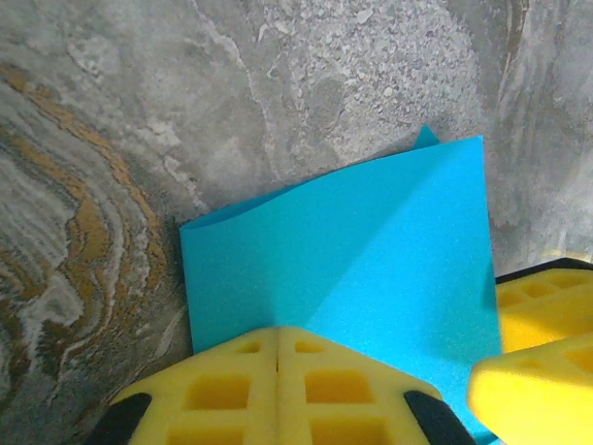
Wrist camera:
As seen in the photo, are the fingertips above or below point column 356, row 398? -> above
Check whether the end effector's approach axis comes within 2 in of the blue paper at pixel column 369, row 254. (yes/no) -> yes
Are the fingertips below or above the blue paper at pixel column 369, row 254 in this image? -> below
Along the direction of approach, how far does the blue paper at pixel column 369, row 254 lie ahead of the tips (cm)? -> 2.0
